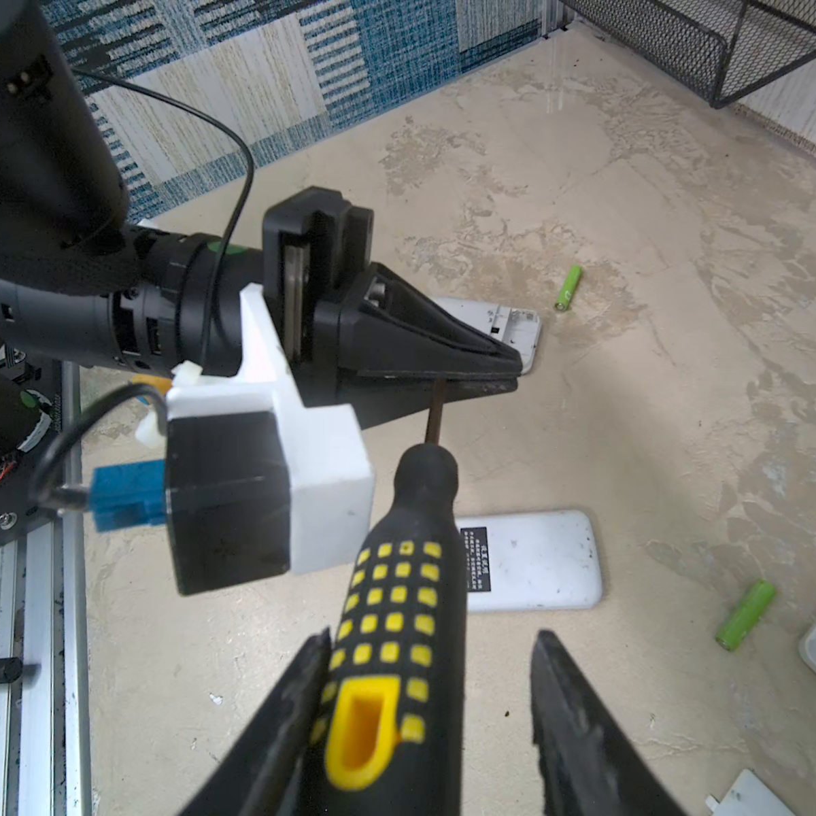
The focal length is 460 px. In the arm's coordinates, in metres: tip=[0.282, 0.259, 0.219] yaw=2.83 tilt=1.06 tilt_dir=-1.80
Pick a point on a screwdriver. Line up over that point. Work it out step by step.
Screwdriver: pixel (389, 723)
Going straight down, the gripper lands at: (425, 665)
Error right in the image ≈ -0.002 m
Error up in the image ≈ -0.009 m
Image right, in the arm's axes = (cos(yaw), sin(yaw)) = (cos(2.83), sin(2.83)) = (-0.952, 0.307)
Image up, in the arm's axes = (-sin(yaw), cos(yaw)) = (-0.307, -0.952)
Move = error right × image right + error up × image up = -0.002 × (-0.952, 0.307) + (-0.009) × (-0.307, -0.952) = (0.005, 0.008) m
New position = tip + move = (0.282, 0.259) + (0.005, 0.008) = (0.287, 0.267) m
Distance to move = √(0.005² + 0.008²) = 0.009 m
Lined up already (within 0.02 m)? 0.009 < 0.02, so yes
